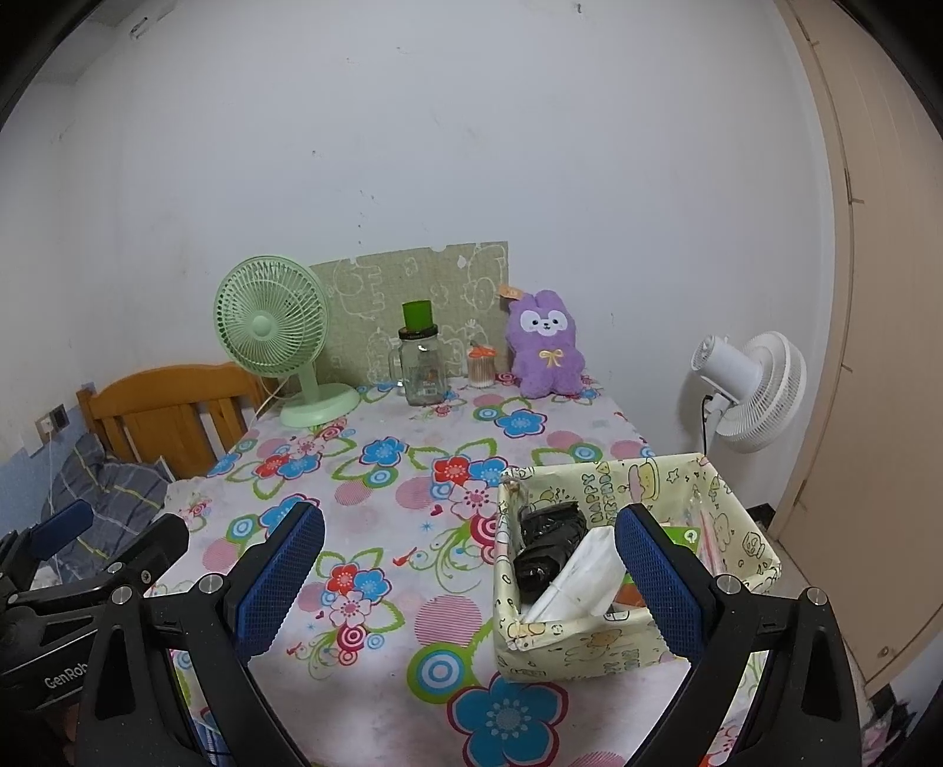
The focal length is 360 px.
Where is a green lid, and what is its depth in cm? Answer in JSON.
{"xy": [417, 312], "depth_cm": 61.3}
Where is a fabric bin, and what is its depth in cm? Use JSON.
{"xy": [682, 491], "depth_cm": 29.5}
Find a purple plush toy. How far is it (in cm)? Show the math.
Pixel: (541, 328)
Edges: (513, 350), (575, 339)
Span in pixels = √((575 − 513)² + (350 − 339)²) = 63 px
True span ≈ 12.1 cm
Depth = focal length × true span / span in pixels = 360 × 12.1 / 63 = 69.1 cm
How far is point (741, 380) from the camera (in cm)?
60.8
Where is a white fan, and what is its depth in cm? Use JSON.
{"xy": [758, 382], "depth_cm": 59.2}
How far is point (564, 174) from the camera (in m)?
0.620
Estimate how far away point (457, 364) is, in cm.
78.8
